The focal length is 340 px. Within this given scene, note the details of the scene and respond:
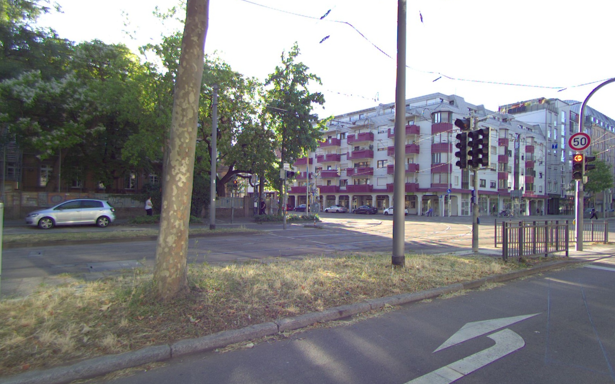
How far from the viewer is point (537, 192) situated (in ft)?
218

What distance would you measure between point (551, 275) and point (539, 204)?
250 ft

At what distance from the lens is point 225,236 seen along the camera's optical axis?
13.9 m

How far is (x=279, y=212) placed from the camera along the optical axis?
2764 centimetres

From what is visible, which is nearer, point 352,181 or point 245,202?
point 245,202

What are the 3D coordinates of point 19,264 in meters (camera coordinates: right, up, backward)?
(-6.55, -1.58, -7.62)

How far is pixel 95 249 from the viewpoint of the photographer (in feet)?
33.0

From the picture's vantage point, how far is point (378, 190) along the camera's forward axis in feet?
186

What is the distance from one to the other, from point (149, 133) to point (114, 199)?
7.23m

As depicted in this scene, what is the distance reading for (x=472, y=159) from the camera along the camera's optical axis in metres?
10.1

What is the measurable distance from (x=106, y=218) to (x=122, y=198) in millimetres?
5863

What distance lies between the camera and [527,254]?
908 centimetres

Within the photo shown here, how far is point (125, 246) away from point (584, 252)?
46.0 ft

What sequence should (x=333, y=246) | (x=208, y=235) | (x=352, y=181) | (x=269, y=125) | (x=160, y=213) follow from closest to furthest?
(x=160, y=213) → (x=333, y=246) → (x=208, y=235) → (x=269, y=125) → (x=352, y=181)

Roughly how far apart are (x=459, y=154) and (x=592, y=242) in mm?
7364

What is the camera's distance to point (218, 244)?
1144 centimetres

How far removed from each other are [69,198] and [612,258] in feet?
76.0

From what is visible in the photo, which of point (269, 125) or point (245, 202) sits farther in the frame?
point (245, 202)

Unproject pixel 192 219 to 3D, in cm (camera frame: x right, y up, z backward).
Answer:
(-769, -181, -2263)

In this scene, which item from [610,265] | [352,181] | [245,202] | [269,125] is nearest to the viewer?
[610,265]

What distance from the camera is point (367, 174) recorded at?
190 feet

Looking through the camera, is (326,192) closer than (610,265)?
No

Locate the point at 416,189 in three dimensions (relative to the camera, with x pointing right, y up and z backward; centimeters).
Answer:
(1641, 38, -5152)
